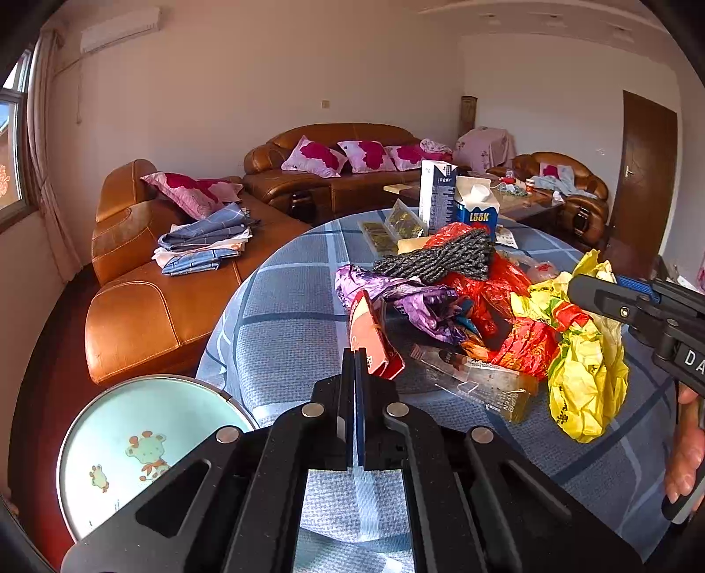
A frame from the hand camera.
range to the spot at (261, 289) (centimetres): 29.7
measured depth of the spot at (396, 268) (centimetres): 25.4
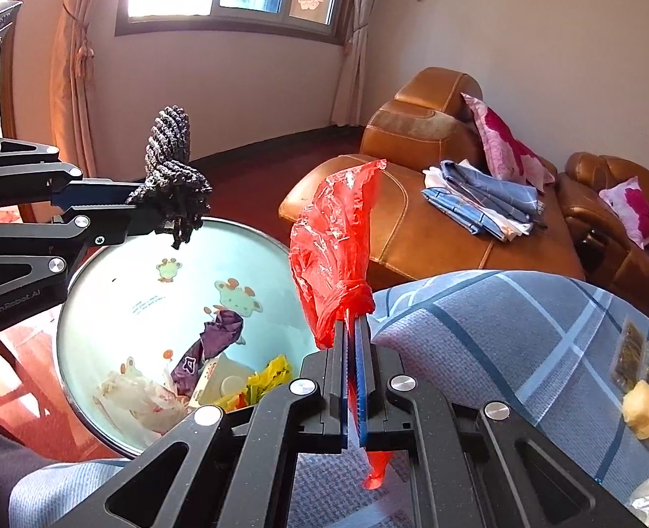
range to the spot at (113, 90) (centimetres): 93.2
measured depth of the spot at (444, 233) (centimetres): 78.4
